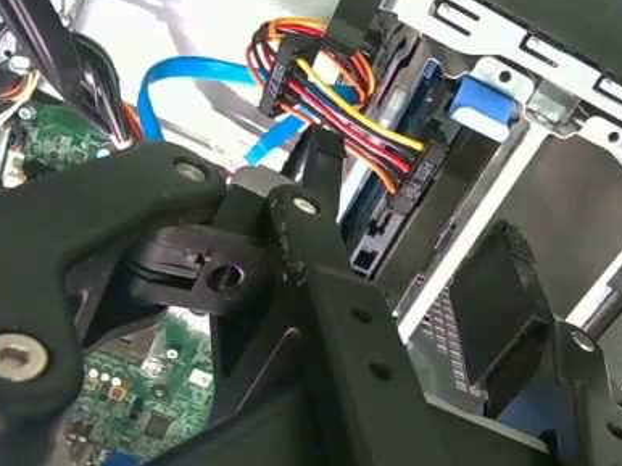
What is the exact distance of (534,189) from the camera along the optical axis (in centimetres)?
30.5

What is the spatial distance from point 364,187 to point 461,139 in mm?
35

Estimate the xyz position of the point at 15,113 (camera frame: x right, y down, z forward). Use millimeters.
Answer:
(-148, -60, 336)

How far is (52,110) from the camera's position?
0.338 metres

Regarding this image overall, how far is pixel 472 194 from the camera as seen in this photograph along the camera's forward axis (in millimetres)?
189

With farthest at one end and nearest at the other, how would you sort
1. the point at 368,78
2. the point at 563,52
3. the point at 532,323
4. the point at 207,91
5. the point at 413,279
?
the point at 207,91, the point at 368,78, the point at 413,279, the point at 563,52, the point at 532,323

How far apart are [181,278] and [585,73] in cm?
11.1

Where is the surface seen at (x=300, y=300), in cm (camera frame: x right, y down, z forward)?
(-0.1, 1.0, 9.1)

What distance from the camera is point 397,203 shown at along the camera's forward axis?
0.178 meters

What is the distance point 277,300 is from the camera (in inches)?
3.90

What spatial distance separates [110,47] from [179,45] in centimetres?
3.6

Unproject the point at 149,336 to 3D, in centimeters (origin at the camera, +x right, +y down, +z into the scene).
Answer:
(-9.8, 6.3, 39.8)

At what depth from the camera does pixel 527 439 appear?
8.9 cm

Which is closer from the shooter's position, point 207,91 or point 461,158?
point 461,158

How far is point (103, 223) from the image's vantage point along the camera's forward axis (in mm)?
87

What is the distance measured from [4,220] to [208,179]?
35 millimetres

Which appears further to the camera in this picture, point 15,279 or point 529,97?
point 529,97

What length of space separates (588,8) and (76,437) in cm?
42.3

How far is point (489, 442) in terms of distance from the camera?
8.5 centimetres

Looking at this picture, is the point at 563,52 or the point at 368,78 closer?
the point at 563,52

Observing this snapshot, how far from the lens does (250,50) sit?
198mm

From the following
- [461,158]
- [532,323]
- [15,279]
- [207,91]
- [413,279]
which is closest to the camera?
[15,279]
